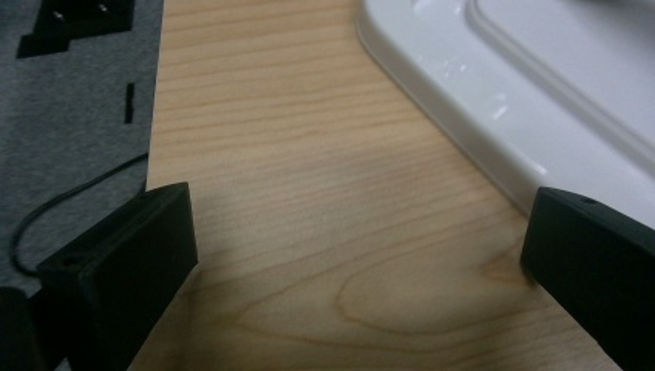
In this image, the depth of the lid at 541,99 is roughly 12 centimeters.
In camera coordinates, pixel 544,192 has a depth of 8 centimeters.
The range from the camera to pixel 56,54 is 103 centimeters.
